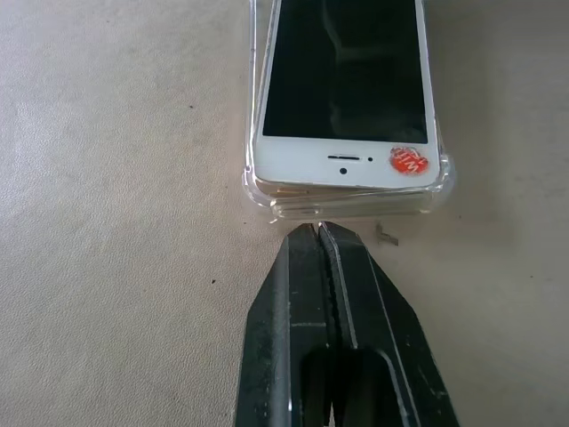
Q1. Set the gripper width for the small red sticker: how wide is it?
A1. 11 mm

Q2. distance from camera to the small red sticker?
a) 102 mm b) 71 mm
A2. a

